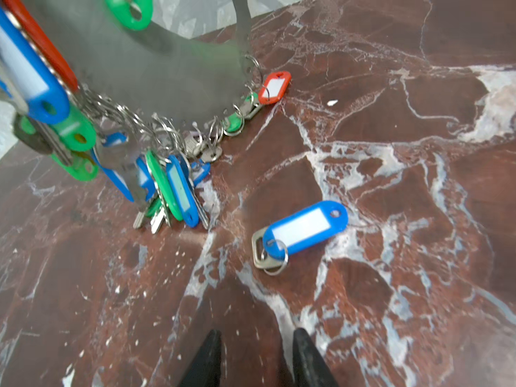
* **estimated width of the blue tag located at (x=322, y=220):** 0.020 metres.
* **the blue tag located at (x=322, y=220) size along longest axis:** 0.049 metres.
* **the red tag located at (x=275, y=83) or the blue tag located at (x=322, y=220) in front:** The blue tag.
